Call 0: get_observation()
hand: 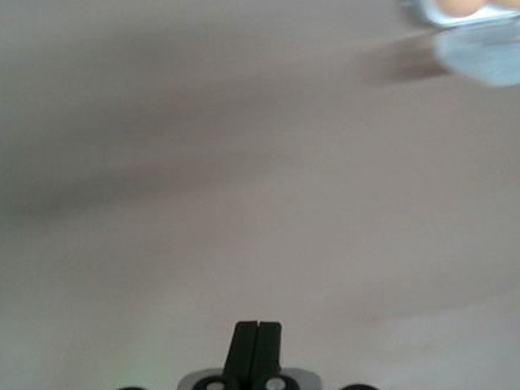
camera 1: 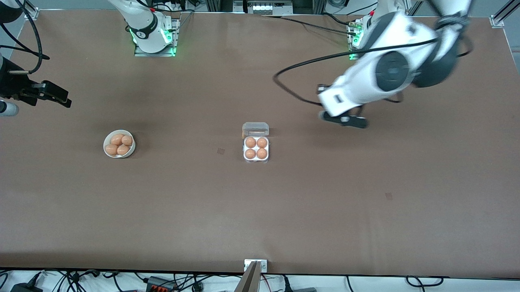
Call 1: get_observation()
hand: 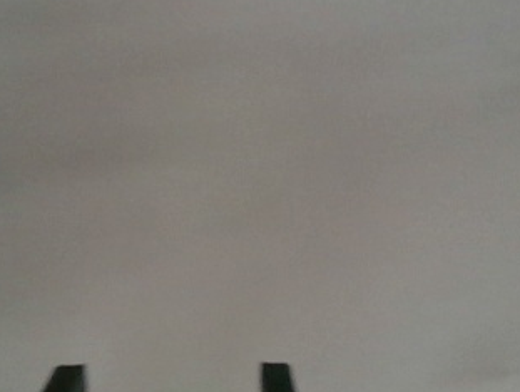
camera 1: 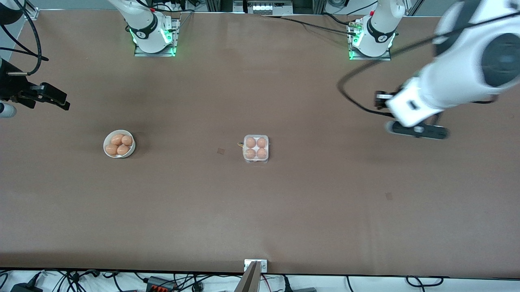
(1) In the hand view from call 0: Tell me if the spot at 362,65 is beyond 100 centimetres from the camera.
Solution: No.
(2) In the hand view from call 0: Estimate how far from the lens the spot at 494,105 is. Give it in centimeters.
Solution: Estimated at 44.7 centimetres.
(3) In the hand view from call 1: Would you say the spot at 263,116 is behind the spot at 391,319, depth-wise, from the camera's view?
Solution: No.
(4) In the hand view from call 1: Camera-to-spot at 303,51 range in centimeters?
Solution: Around 52.5 centimetres.
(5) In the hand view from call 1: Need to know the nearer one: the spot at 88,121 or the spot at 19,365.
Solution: Looks like the spot at 88,121.
